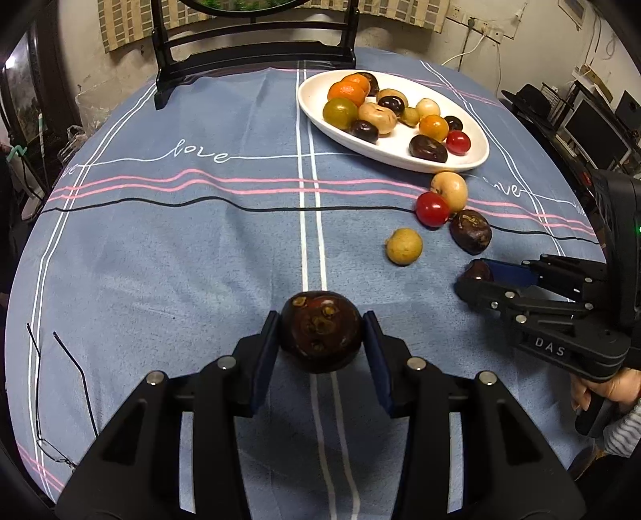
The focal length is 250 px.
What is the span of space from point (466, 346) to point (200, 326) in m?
0.192

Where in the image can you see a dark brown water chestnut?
(321,337)

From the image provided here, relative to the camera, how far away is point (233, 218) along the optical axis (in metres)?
0.188

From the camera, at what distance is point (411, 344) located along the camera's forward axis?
15.2 cm

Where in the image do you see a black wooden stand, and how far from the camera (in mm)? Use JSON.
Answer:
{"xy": [252, 52], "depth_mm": 320}

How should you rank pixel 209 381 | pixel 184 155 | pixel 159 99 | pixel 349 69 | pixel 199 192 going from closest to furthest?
1. pixel 209 381
2. pixel 199 192
3. pixel 184 155
4. pixel 159 99
5. pixel 349 69

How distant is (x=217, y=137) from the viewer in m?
0.243

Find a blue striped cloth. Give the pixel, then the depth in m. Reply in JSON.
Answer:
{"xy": [200, 248], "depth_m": 0.173}

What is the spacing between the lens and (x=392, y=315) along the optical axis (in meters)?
0.165

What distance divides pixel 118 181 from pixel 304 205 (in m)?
0.217

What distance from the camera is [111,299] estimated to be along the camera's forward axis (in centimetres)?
14.3

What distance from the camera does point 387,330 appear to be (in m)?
0.159

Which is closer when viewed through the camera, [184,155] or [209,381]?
[209,381]

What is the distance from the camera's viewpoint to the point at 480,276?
164 millimetres

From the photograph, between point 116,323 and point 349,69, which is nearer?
point 116,323

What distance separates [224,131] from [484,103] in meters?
0.516

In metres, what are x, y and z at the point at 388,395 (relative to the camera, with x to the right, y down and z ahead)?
(0.022, 0.046, 0.068)

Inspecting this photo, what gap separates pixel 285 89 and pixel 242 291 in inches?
12.64

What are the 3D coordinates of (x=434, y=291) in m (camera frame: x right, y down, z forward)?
(0.090, 0.030, 0.176)

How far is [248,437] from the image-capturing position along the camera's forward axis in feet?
0.369
